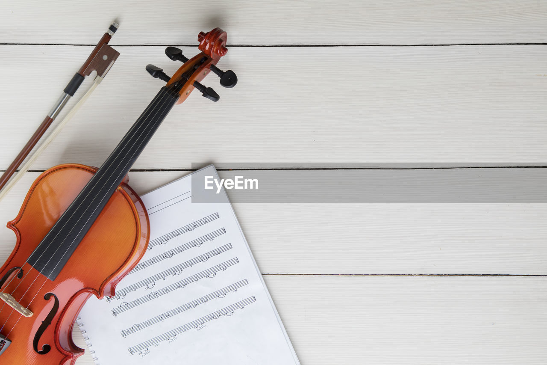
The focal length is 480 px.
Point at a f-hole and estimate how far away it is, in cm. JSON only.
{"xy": [46, 325], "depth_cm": 55.9}
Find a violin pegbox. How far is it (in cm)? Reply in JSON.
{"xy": [197, 66], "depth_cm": 57.6}
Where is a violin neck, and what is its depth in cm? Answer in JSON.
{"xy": [100, 189], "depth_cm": 55.4}
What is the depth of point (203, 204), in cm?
63.9
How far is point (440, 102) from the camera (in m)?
0.643
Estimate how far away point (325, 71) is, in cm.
63.8
